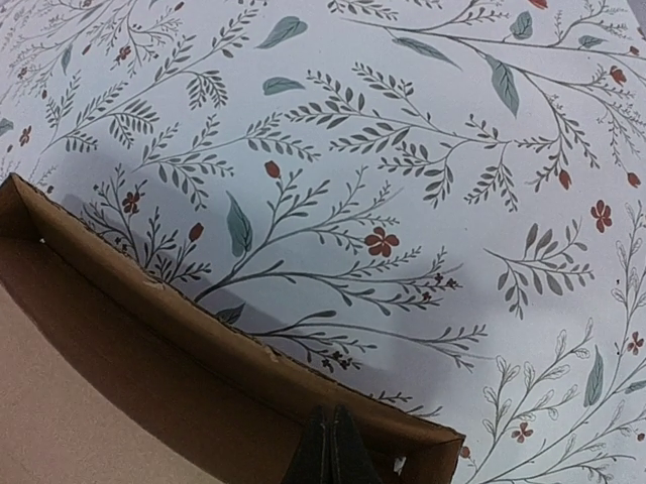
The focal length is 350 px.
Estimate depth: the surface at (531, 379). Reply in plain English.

Somewhere near 14.3 cm.

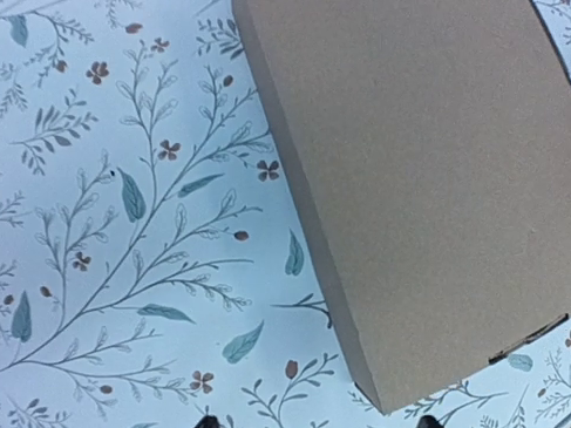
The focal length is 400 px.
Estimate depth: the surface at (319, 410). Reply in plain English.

Somewhere near 22.3 cm.

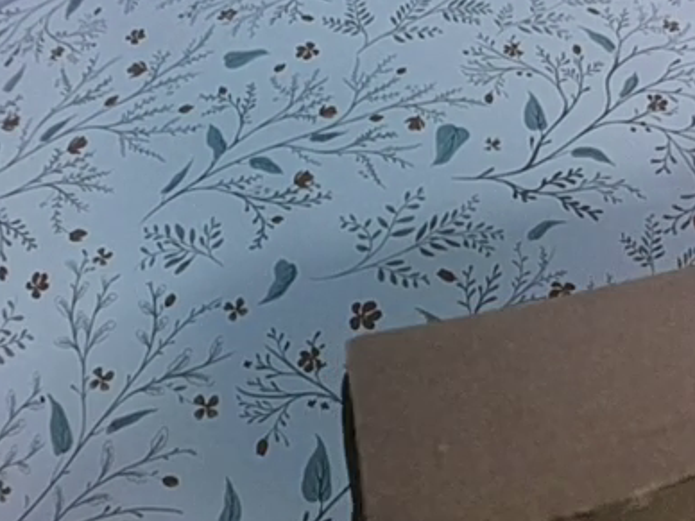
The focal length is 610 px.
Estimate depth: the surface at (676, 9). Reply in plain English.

Somewhere near 40.7 cm.

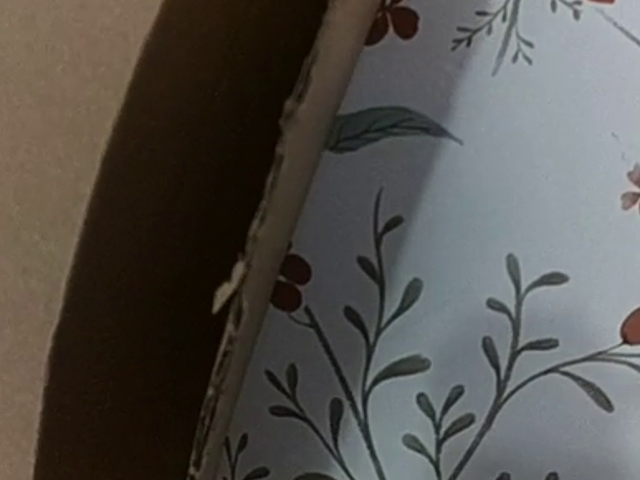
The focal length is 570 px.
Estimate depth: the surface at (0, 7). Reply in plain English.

Somewhere near 7.8 cm.

